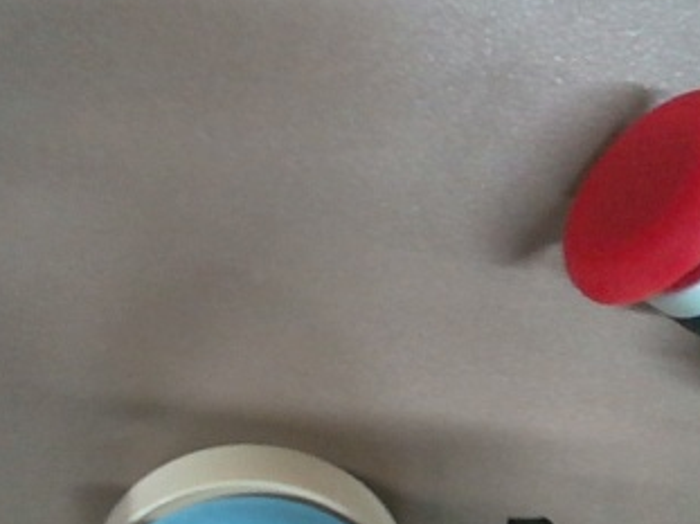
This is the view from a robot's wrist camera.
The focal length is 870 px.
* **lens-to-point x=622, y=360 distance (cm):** 16.2
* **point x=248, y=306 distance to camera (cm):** 15.6
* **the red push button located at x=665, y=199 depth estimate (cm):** 12.8
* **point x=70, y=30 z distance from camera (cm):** 14.1
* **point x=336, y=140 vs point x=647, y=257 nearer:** point x=647, y=257
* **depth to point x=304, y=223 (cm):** 15.2
